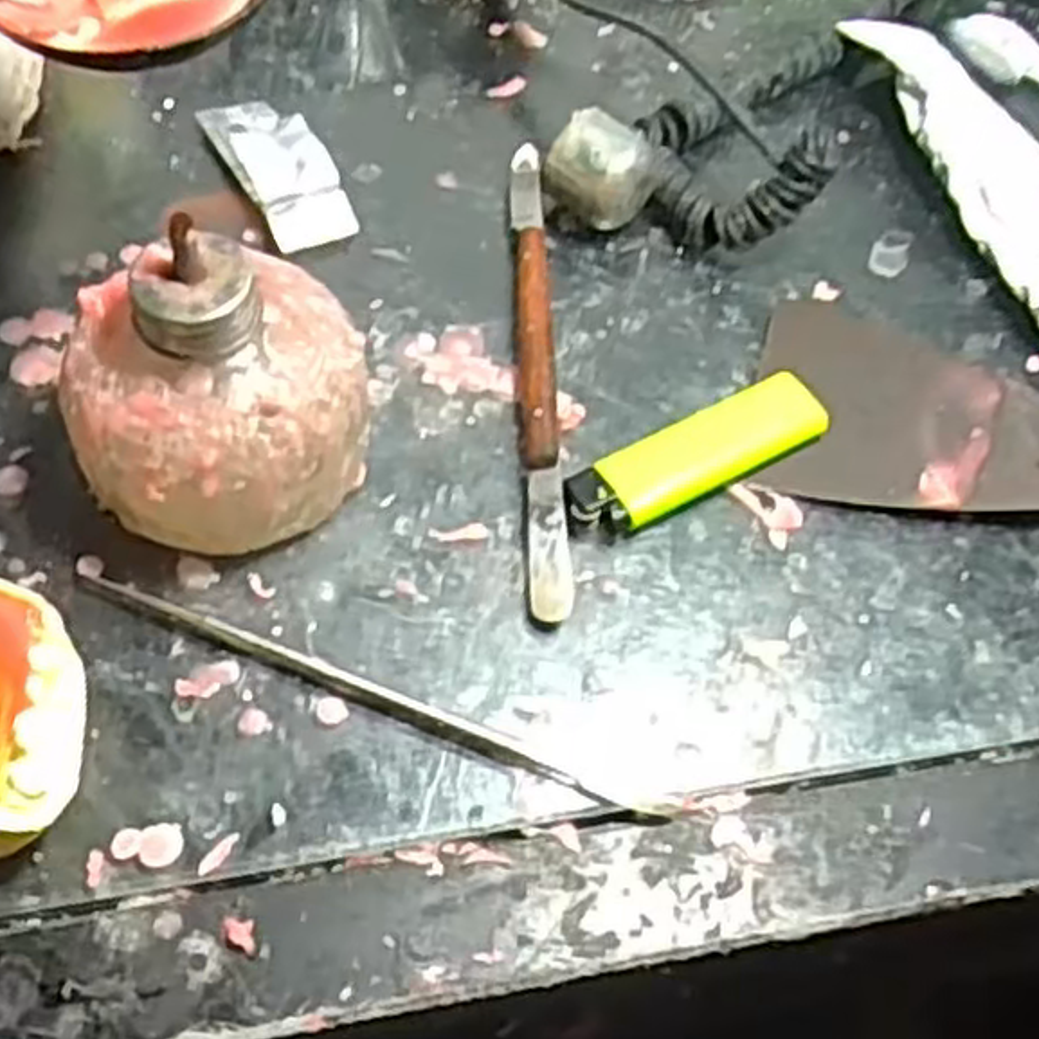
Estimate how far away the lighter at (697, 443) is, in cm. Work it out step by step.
Edge pixels: (570, 521), (818, 397)
Real size across the view ~ 7.7 cm
Size in pixels = sqrt((818 - 570)**2 + (521 - 397)**2) = 277 px
Focal length ~ 1210 px
Depth = focal length * real size / size in pixels = 1210 * 7.7 / 277 = 33.6 cm
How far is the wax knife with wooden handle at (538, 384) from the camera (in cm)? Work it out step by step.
Edge pixels: (526, 143), (551, 628)
Real size across the view ~ 14.2 cm
Size in pixels = sqrt((551 - 526)**2 + (628 - 143)**2) = 486 px
Depth = focal length * real size / size in pixels = 1210 * 14.2 / 486 = 35.4 cm
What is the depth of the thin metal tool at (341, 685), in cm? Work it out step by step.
Edge pixels: (78, 576), (672, 813)
Real size across the view ~ 15.8 cm
Size in pixels = sqrt((672 - 78)**2 + (813 - 576)**2) = 640 px
Depth = focal length * real size / size in pixels = 1210 * 15.8 / 640 = 29.9 cm
